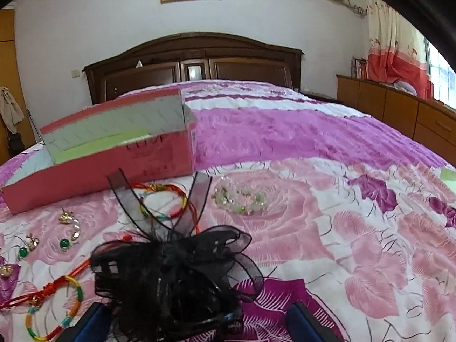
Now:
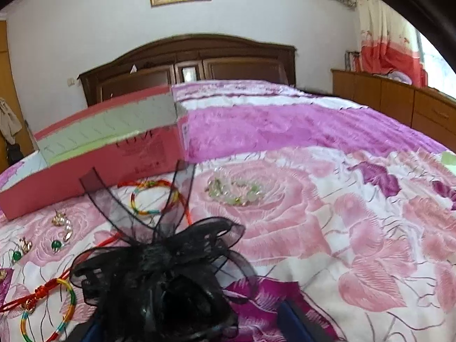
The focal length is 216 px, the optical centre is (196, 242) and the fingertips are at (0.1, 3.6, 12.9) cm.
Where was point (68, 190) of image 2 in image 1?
[75, 188]
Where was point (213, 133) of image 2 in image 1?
[219, 138]
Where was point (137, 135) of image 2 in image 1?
[147, 139]
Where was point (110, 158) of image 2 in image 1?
[119, 160]
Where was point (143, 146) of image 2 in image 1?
[153, 150]
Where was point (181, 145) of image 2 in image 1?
[189, 151]
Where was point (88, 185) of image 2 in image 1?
[95, 184]
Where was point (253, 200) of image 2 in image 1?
[257, 210]
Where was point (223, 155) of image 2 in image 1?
[229, 162]
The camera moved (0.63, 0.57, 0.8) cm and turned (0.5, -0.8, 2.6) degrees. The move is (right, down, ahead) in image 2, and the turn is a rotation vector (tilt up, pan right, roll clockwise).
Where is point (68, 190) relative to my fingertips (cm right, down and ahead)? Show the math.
Match in image 1: (75, 188)
Lens distortion: too large to triangulate
Depth ≈ 20.7 cm
Right of the camera ≈ -14.5 cm
Down from the camera ≈ -5.9 cm
From the fingertips = (right, down, depth) - fingertips = (-14.5, -5.9, 20.7) - (0.1, 3.6, 12.9) = (-14.6, -9.5, 7.8) cm
Would closing now pinch that exact spot? no
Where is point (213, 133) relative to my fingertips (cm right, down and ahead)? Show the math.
Match in image 1: (219, 138)
Lens distortion: too large to triangulate
Depth ≈ 27.9 cm
Right of the camera ≈ 2.3 cm
Down from the camera ≈ -15.6 cm
From the fingertips = (right, down, depth) - fingertips = (2.3, -15.6, 27.9) - (0.1, 3.6, 12.9) = (2.2, -19.2, 15.0) cm
Would closing now pinch that exact spot? no
